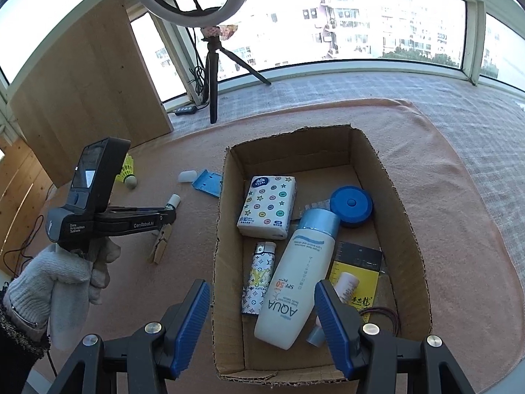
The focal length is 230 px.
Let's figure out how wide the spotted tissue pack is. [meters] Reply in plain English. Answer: Looks like 0.055 meters.
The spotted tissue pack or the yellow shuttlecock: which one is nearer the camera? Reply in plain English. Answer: I'd say the spotted tissue pack.
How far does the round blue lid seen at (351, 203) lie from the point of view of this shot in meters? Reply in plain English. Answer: It's about 0.238 meters away.
